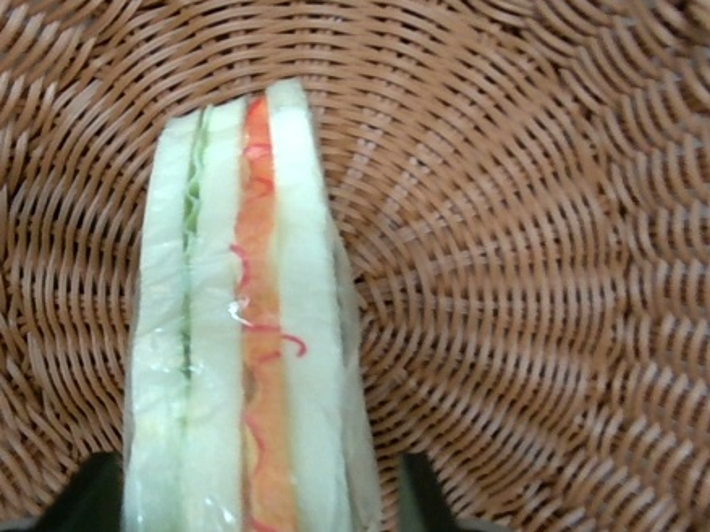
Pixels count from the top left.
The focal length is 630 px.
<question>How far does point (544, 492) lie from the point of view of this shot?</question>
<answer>22.9 centimeters.</answer>
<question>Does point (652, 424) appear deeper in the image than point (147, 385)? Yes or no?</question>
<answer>Yes.</answer>
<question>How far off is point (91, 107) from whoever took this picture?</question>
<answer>20.6 centimeters.</answer>
